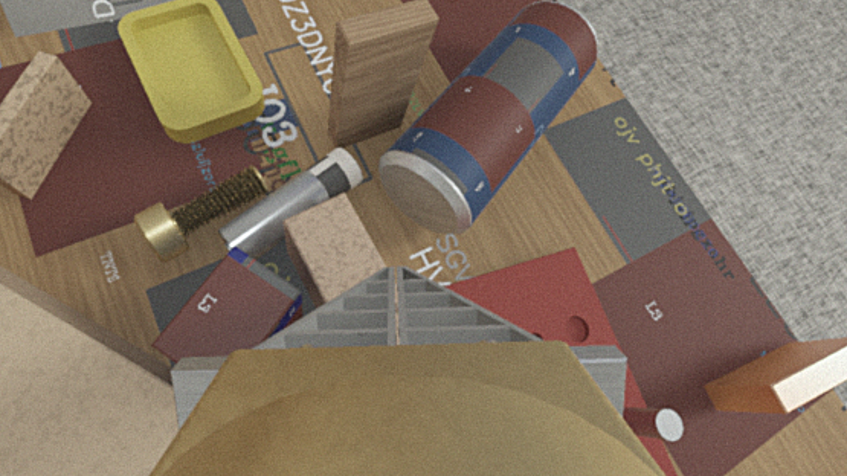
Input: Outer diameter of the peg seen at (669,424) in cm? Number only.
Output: 1.1
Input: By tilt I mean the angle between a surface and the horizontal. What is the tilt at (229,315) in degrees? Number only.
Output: 0
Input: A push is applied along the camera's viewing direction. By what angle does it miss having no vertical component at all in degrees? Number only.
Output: 68
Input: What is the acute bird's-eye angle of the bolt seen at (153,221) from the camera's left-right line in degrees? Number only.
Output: 38
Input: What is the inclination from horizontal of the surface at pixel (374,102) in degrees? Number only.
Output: 90
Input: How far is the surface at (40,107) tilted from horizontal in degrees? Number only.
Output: 90
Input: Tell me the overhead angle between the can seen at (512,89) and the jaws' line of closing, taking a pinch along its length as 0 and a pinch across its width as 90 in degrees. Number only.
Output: 50
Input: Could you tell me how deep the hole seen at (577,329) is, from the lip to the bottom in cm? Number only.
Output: 0.3
